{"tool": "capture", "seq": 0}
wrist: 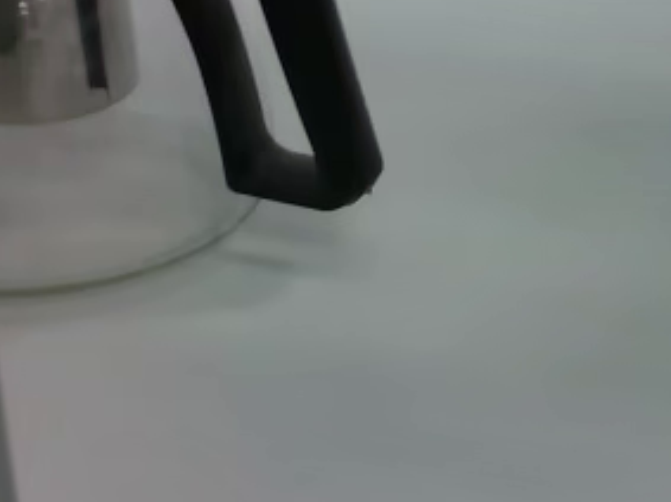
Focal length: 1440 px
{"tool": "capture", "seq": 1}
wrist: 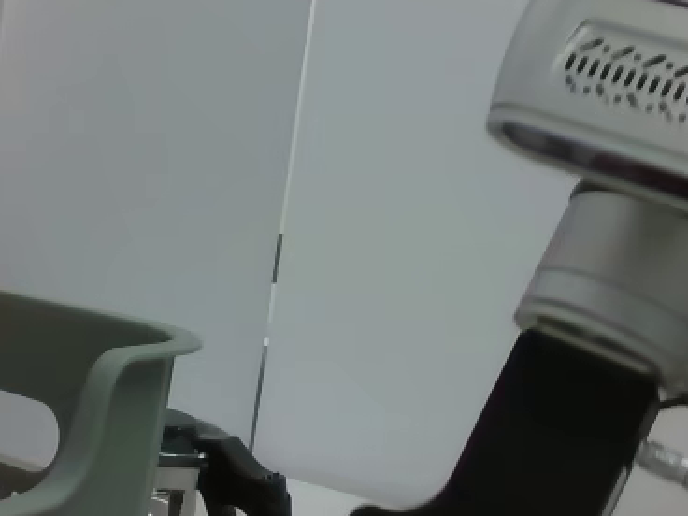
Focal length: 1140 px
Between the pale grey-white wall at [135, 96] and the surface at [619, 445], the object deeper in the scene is the pale grey-white wall at [135, 96].
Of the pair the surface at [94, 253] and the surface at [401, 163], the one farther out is the surface at [401, 163].
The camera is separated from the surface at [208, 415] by 93.6 cm.
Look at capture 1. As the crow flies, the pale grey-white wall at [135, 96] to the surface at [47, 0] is 11.2 cm.
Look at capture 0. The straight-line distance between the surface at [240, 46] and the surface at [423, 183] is 8.2 cm.
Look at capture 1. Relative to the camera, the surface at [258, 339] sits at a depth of 98.5 cm.
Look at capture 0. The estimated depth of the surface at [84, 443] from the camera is 32.4 cm.
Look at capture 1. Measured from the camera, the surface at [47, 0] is 65.8 cm away.
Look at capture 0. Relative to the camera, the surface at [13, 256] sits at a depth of 38.8 cm.
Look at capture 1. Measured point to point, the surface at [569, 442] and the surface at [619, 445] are 1.5 cm apart.
